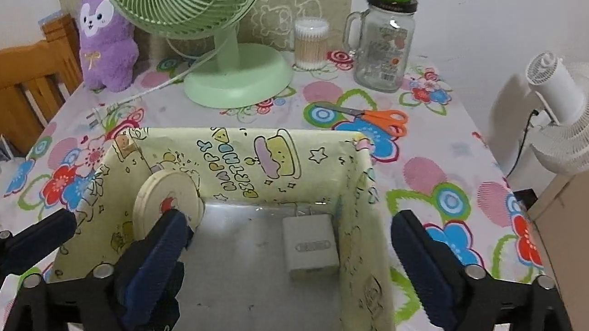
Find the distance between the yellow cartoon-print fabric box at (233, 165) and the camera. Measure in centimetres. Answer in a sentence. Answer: The estimated depth of the yellow cartoon-print fabric box at (233, 165) from the camera is 21.8 cm.
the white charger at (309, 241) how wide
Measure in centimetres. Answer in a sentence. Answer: The estimated width of the white charger at (309, 241) is 3.9 cm.
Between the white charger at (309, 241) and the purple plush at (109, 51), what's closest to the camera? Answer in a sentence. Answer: For the white charger at (309, 241) versus the purple plush at (109, 51), closer to the camera is the white charger.
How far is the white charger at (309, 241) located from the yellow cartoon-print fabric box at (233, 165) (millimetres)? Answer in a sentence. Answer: The segment joining the white charger at (309, 241) and the yellow cartoon-print fabric box at (233, 165) has a length of 84 mm.
